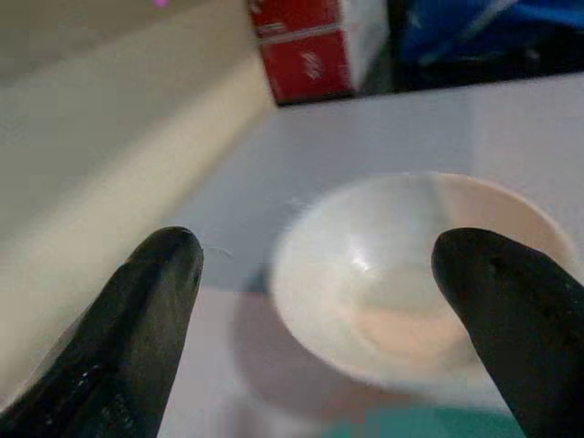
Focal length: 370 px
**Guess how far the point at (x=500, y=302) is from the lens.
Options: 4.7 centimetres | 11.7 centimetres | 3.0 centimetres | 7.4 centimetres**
7.4 centimetres

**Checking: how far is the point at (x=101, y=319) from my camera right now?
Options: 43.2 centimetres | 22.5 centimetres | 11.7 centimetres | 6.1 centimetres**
6.1 centimetres

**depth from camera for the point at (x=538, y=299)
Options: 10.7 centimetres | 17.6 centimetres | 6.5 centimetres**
6.5 centimetres

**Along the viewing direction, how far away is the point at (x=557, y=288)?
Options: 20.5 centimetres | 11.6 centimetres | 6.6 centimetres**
6.6 centimetres

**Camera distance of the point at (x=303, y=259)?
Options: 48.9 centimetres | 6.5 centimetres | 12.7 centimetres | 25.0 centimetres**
25.0 centimetres

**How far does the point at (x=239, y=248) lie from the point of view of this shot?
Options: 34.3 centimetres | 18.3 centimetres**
34.3 centimetres

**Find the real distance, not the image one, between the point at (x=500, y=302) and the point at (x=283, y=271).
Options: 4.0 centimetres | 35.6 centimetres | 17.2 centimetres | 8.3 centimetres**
17.2 centimetres

